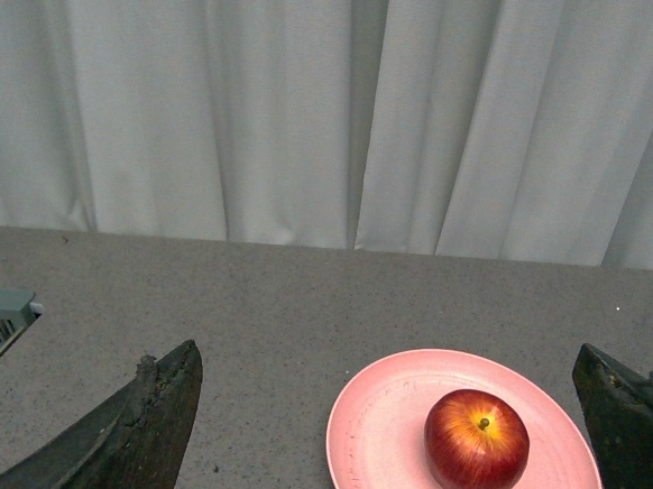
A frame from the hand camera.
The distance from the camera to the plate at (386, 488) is 37 centimetres.
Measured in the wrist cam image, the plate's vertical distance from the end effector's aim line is 27 centimetres down.
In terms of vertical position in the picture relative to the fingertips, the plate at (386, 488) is further down.
